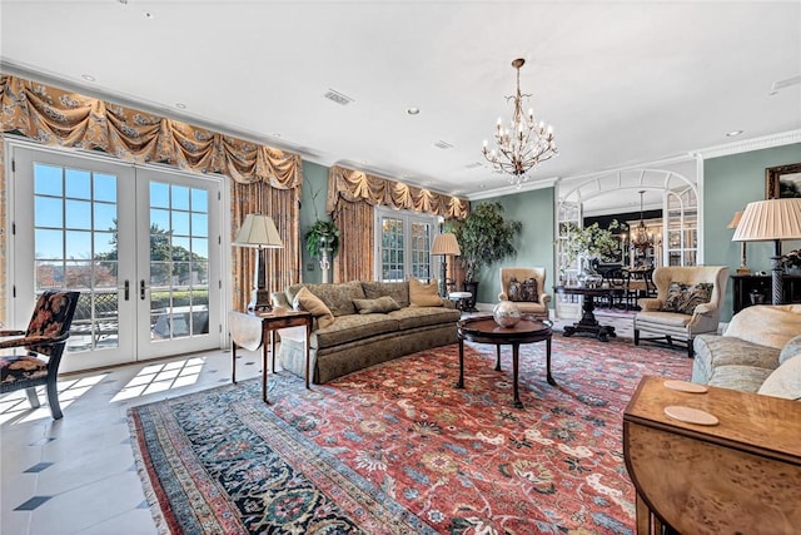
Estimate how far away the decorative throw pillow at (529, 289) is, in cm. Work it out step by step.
Edges: (530, 277), (530, 301)
Real size ≈ 38.5 cm
Size in the image = 301 − 277 = 24 px
Focal length ≈ 340 px
Depth = focal length × real size / size in the image = 340 × 38.5 / 24 = 545.4 cm
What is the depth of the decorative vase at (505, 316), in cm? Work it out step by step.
Edges: (492, 314), (521, 314)
Real size ≈ 25.3 cm
Size in the image = 521 − 492 = 29 px
Depth = focal length × real size / size in the image = 340 × 25.3 / 29 = 296.6 cm
